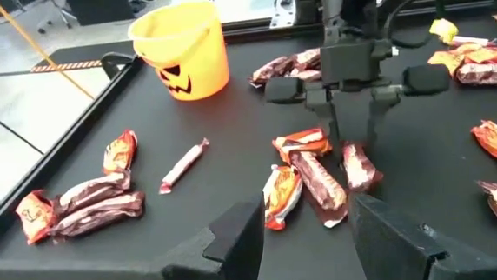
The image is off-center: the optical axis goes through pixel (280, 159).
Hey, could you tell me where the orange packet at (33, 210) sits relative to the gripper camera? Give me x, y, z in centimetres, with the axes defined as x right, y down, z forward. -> (-29.6, 6.1, 33.4)
